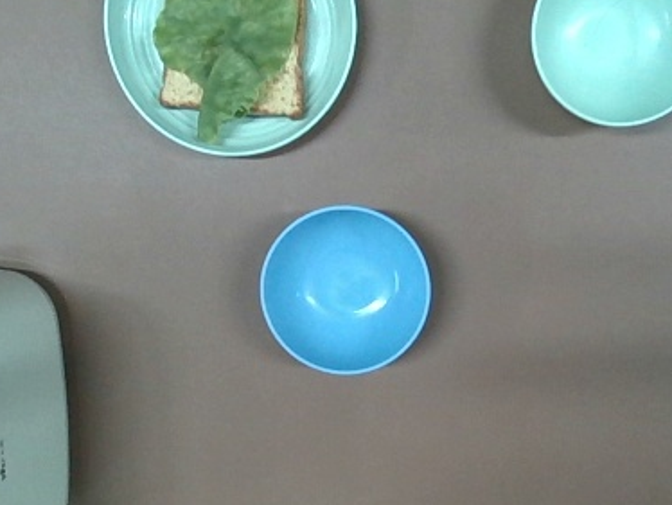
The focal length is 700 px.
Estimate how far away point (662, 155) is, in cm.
56.9
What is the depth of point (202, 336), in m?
0.622
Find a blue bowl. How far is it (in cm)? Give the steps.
Pixel: (345, 284)
Endpoints: (261, 290), (430, 290)
Size in pixels = 430 − 261 = 169 px
Actual size ≈ 13.6 cm
Distance from the camera = focal length × actual size / size in pixels = 700 × 13.6 / 169 = 56.3 cm
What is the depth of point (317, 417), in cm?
63.2
